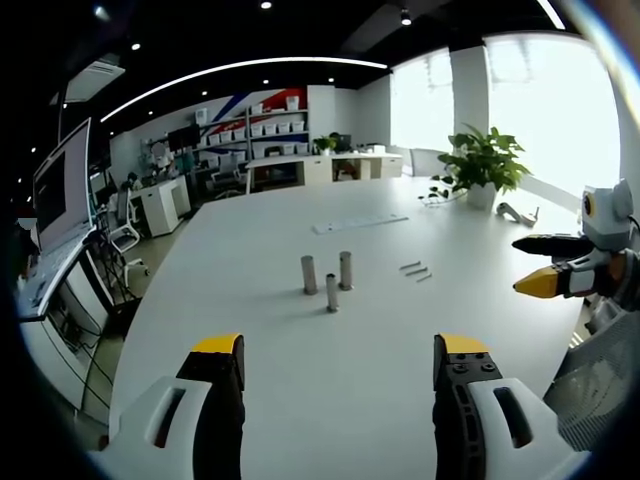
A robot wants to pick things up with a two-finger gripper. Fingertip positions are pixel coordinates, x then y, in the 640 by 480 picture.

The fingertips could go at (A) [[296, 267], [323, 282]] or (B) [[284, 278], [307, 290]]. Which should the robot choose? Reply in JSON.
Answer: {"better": "A", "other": "misses"}

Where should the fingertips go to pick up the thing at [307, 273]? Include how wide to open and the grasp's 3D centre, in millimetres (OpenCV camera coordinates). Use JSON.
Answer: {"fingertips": [[296, 276], [321, 273]], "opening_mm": 39, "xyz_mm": [-39, 49, 334]}

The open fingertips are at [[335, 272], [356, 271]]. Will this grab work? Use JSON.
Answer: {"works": true}

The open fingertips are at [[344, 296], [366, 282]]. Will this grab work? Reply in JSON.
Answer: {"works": false, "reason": "misses"}

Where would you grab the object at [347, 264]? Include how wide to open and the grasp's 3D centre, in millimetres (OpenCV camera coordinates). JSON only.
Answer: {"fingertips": [[335, 276], [356, 265]], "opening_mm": 45, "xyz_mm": [21, 43, 342]}

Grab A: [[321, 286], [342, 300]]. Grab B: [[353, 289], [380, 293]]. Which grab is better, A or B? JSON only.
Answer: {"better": "A", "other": "misses"}

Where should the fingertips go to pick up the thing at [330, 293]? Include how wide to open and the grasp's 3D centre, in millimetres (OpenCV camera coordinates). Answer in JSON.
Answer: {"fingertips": [[321, 297], [342, 289]], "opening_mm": 34, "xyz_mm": [-2, 71, 300]}

